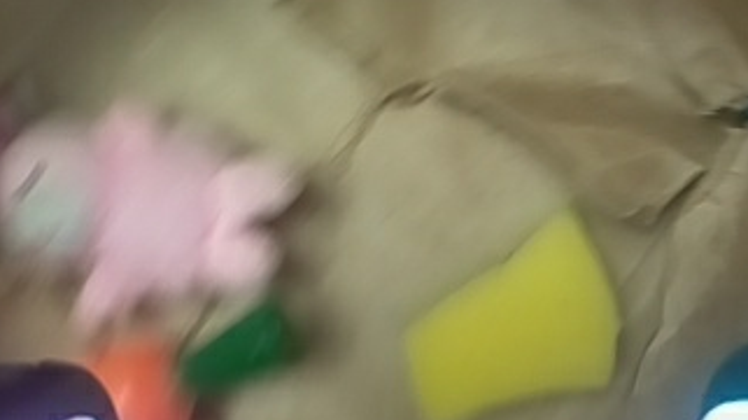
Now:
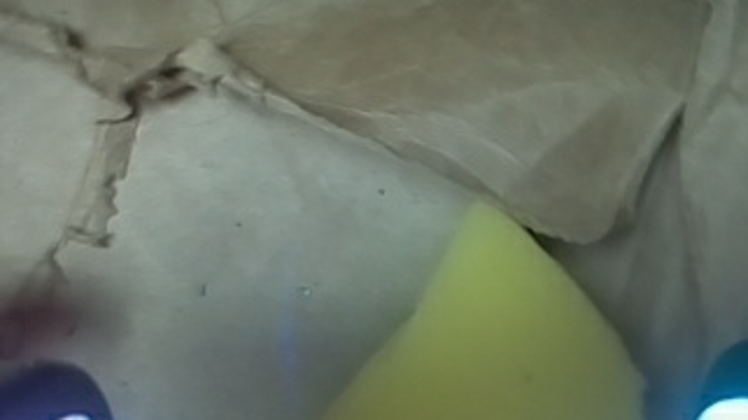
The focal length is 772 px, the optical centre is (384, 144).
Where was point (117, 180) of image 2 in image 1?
[361, 140]
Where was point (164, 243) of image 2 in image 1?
[378, 180]
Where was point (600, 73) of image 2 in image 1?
[645, 161]
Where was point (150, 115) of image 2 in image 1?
[393, 108]
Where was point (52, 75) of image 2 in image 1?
[342, 68]
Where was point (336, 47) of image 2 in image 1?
[505, 102]
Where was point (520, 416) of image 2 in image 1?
[554, 318]
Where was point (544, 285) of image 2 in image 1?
[584, 259]
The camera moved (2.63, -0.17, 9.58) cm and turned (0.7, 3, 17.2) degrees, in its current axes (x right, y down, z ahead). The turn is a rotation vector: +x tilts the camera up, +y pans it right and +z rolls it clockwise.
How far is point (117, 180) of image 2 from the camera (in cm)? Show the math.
Same point in image 1: (361, 140)
Lens distortion: small
Corrected for the turn = (361, 140) rotated by (-0.7, -3, -17.2) degrees = (322, 162)
Disparity in x = 322 - 117 = 205 px
Pixels from centre = 322 - 384 = -62 px
Depth = (focal length · move right - pixels from centre · move ahead) / disparity = (772 · 2.63 - (-62) · 9.58) / 205 = (2030.36 - (-593.96)) / 205 = 2624.32 / 205 = 12.8 cm
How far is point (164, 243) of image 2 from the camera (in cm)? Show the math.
Same point in image 1: (378, 180)
Lens distortion: small
Corrected for the turn = (378, 180) rotated by (-0.7, -3, -17.2) degrees = (350, 196)
Disparity in x = 350 - 164 = 186 px
Pixels from centre = 350 - 384 = -34 px
Depth = (focal length · move right - pixels from centre · move ahead) / disparity = (772 · 2.63 - (-34) · 9.58) / 186 = (2030.36 - (-325.72)) / 186 = 2356.08 / 186 = 12.7 cm
